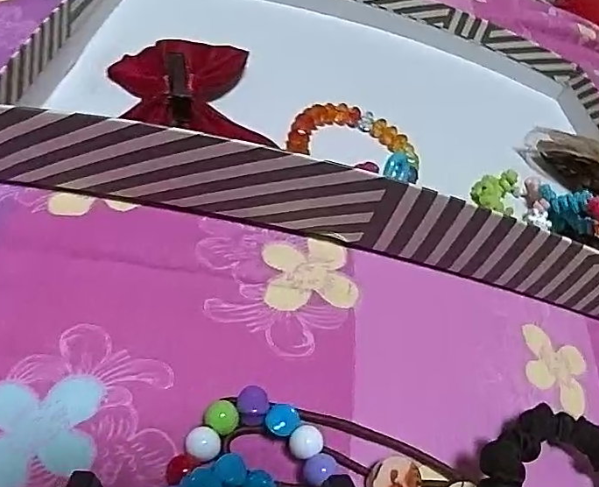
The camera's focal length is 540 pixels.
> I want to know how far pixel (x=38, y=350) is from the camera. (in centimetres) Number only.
14.5
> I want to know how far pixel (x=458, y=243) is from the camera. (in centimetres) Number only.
19.8
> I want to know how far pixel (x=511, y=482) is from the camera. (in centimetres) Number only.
13.5
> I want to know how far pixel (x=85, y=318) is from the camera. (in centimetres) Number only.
15.7
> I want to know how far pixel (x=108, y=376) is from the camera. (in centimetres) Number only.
14.6
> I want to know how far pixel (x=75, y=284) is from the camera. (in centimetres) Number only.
16.5
